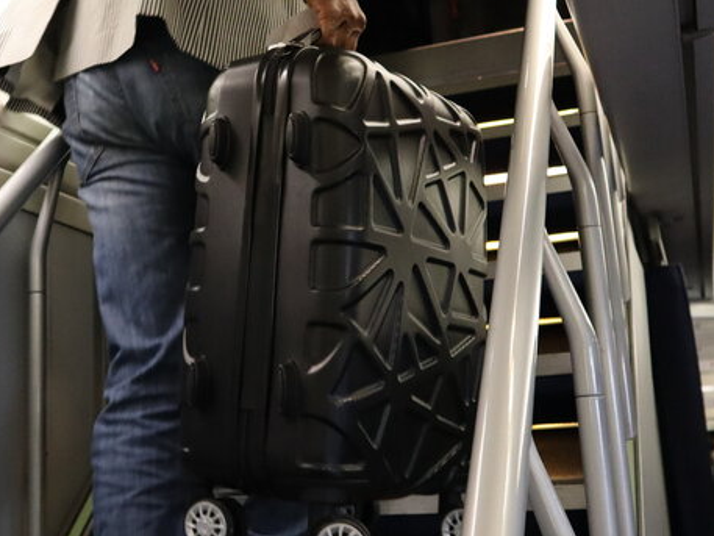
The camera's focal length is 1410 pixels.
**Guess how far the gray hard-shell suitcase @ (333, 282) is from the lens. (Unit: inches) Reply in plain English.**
From the lens, the gray hard-shell suitcase @ (333, 282) is about 57.3in away.

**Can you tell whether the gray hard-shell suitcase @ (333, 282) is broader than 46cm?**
no

